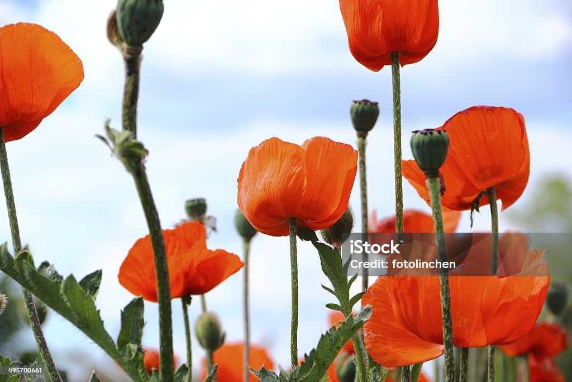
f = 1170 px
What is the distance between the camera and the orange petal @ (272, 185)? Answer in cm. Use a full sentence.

From the viewpoint of this photo, the orange petal @ (272, 185) is 83.4 cm away.

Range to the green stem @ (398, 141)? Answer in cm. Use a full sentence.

The range from the camera to the green stem @ (398, 141) is 84.9 cm.

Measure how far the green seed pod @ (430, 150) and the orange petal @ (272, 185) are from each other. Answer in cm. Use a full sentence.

The orange petal @ (272, 185) lies at a distance from the green seed pod @ (430, 150) of about 15.0 cm.

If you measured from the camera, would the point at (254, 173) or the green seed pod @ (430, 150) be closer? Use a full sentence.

Comparing the point at (254, 173) and the green seed pod @ (430, 150), the smaller distance from the camera belongs to the green seed pod @ (430, 150).

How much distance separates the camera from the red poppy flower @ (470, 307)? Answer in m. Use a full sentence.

The red poppy flower @ (470, 307) sits 0.757 m from the camera.

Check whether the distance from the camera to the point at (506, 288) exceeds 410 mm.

Yes.

